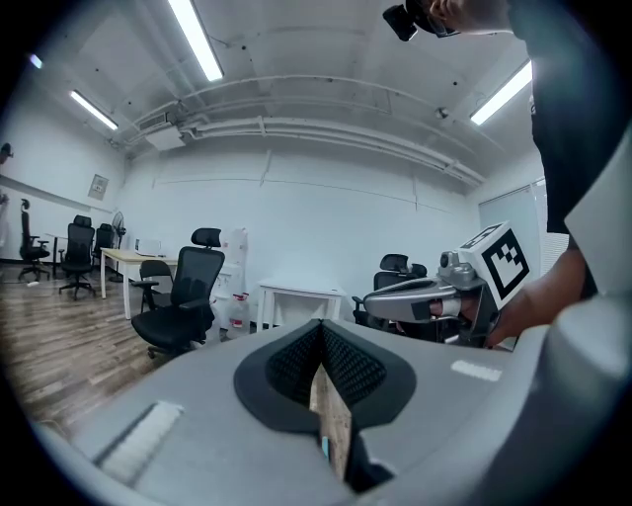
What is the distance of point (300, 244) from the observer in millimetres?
1964

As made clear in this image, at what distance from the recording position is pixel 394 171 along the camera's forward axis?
2124mm

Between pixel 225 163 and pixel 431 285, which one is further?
pixel 225 163

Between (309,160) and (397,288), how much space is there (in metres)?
2.369

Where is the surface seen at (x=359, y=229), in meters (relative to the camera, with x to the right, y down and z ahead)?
(0.585, -0.302, 2.011)

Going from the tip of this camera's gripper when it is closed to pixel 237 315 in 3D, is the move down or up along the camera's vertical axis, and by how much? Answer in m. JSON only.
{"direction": "down", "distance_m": 0.686}

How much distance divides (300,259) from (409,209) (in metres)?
1.833

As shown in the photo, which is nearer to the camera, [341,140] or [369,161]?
[341,140]

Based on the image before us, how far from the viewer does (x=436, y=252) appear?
2.058 metres

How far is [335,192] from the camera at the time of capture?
203.4 cm

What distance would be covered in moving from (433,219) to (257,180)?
9.385 ft

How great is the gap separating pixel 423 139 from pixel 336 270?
274.4cm

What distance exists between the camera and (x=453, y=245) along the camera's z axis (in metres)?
2.091

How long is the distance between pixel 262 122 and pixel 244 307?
2.316 metres

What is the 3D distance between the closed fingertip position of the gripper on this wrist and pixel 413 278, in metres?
1.591

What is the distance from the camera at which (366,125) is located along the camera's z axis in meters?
1.945

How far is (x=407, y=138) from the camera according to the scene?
1957mm

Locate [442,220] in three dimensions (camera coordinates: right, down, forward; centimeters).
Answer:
(216.0, -52.9, 210.7)

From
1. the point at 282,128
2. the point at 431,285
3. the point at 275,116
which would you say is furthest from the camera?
the point at 275,116

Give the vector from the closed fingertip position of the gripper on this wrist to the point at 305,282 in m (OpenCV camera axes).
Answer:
(-0.149, 0.306, 1.612)

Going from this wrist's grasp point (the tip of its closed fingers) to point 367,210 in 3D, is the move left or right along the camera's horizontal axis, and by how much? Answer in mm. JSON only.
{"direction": "right", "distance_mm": 711}

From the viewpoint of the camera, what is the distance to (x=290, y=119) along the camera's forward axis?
1.493 m

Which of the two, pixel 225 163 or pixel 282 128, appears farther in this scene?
pixel 225 163

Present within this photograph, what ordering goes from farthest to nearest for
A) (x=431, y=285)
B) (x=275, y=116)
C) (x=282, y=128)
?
(x=275, y=116) > (x=282, y=128) > (x=431, y=285)

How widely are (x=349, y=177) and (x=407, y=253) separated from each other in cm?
142.8

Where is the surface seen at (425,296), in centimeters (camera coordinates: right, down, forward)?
(10.7, 4.5, 12.6)

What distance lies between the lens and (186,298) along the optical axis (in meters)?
0.977
